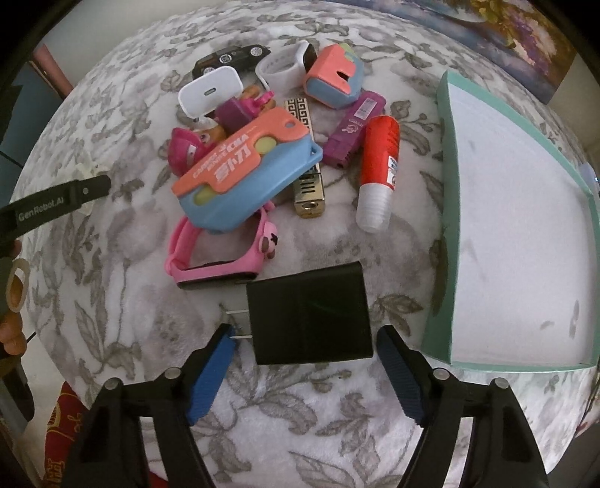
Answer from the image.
**Question:** Checking: how far is the surface at (197, 333) from the surface at (260, 160) in centimetres? Tell me briefly.
**Answer:** approx 9.7 cm

**Question:** Is the surface at (329, 300) farther from the camera than the surface at (390, 306), or is it the other way around? Tell me briefly.
**Answer:** The surface at (390, 306) sits farther back.

**Question:** Tell me the distance between the surface at (198, 285) and the surface at (396, 195). I need it in centimetres. Tell me briefly.
**Answer:** About 12.4 cm, straight-line.

**Question:** how far away is the surface at (260, 160) from the camera in this shot
I need it in centimetres. Tell me briefly.
**Answer:** About 9.3 cm.

